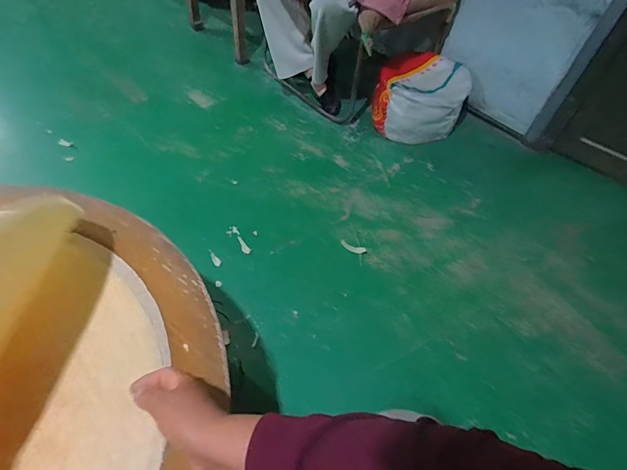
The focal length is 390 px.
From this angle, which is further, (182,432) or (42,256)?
(42,256)

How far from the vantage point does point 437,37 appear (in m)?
1.439

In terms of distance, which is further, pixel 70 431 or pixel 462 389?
pixel 462 389

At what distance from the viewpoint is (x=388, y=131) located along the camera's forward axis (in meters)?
1.381

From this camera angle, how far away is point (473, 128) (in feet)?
4.732

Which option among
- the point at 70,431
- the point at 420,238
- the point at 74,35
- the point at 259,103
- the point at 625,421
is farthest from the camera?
the point at 74,35

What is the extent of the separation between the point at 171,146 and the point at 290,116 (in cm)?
43.3

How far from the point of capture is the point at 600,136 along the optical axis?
2.002 m

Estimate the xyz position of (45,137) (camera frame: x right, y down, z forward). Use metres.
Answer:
(-0.858, -0.313, 1.167)

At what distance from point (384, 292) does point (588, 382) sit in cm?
45.1

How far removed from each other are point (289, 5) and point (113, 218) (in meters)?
0.907

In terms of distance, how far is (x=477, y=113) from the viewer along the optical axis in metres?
1.525

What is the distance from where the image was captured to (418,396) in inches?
33.15

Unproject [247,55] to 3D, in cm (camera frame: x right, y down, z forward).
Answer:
(-27.5, -74.2, 154.4)

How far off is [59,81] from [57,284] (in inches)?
46.10

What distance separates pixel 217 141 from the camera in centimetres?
124.4

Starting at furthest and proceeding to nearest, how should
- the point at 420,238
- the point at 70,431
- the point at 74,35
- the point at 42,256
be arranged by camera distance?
the point at 74,35, the point at 420,238, the point at 42,256, the point at 70,431

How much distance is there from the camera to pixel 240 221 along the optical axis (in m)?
1.082

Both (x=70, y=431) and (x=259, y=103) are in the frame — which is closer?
(x=70, y=431)

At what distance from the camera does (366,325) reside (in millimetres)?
936

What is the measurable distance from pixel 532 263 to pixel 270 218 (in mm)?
731

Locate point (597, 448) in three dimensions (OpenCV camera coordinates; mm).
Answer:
(555, 418, 814)

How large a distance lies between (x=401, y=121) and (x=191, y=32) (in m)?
1.095
